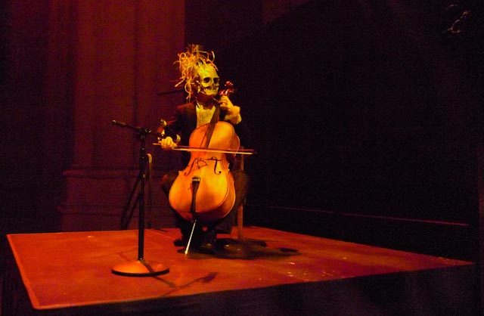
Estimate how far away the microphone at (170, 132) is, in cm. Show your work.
Edge pixels: (161, 118), (161, 141)
Real size parallel to the image plane ≈ 16.9 cm
Size in pixels = 141 - 118 = 23 px
Focal length ≈ 450 px
Depth = focal length × real size / size in pixels = 450 × 16.9 / 23 = 330.7 cm
